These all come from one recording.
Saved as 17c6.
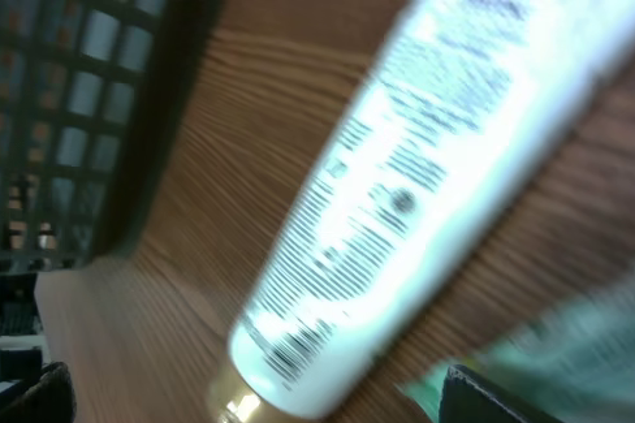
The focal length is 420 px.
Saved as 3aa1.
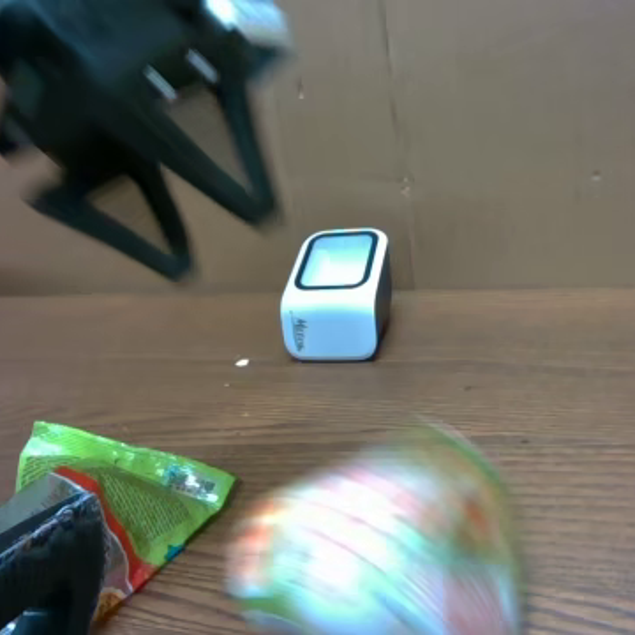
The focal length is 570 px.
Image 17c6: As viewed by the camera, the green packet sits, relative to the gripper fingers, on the right.
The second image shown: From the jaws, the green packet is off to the left as seen in the photo.
